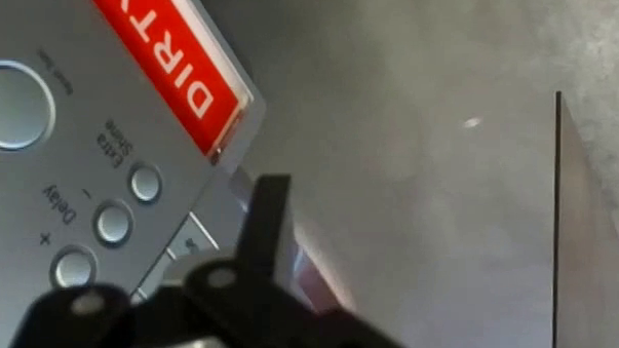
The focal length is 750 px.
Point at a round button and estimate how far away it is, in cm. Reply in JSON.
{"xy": [11, 107], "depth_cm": 18.4}
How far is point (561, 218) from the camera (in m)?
0.69
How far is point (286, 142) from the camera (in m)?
1.06
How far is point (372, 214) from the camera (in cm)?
111.5
